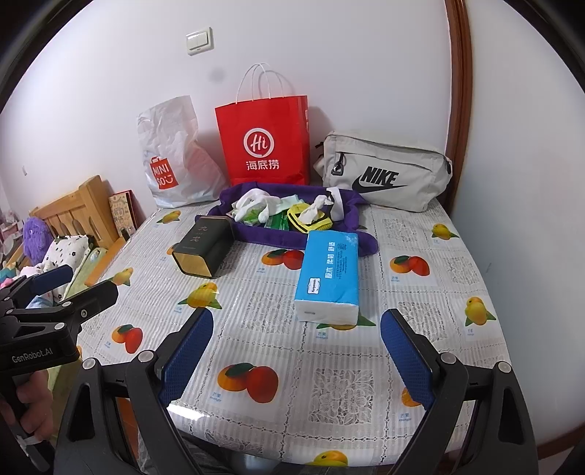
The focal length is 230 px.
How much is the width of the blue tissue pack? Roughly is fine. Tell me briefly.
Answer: 0.08 m, roughly.
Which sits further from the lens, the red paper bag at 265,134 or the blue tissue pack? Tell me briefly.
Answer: The red paper bag is farther.
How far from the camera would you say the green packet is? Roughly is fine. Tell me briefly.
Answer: It's about 0.50 m away.
